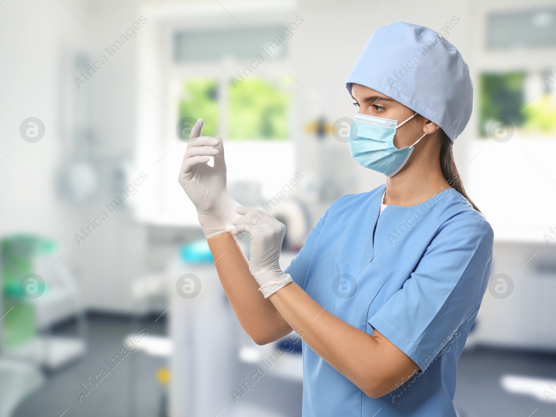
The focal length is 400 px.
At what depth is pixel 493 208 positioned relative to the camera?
1.80 m

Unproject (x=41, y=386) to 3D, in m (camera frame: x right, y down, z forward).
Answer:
(-1.07, 0.80, 1.78)

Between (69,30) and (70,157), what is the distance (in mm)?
560

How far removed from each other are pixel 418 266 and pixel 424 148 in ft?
0.71

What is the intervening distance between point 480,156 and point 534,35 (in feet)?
1.74

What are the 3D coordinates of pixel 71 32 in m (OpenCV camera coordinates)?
(-0.92, -0.78, 1.75)

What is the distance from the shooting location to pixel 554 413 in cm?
177

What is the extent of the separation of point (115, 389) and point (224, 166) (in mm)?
1501

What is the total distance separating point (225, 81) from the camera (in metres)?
1.67

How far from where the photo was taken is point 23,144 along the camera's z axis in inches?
68.3

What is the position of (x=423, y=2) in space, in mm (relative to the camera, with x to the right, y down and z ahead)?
(557, -787, 1549)

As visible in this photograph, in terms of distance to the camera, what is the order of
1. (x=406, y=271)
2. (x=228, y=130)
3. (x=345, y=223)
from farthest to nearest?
(x=228, y=130)
(x=345, y=223)
(x=406, y=271)

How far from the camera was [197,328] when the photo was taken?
1.58 m

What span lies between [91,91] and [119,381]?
51.4 inches

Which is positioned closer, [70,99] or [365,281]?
[365,281]

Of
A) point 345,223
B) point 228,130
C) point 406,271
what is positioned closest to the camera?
point 406,271

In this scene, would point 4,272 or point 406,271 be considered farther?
point 4,272

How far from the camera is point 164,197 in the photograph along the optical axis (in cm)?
174

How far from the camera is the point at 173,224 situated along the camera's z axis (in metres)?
1.75

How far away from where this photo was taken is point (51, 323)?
1.81 m

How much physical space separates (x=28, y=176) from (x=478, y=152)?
1974 millimetres

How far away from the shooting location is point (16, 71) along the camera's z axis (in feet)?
5.62

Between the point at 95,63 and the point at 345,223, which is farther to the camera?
the point at 95,63
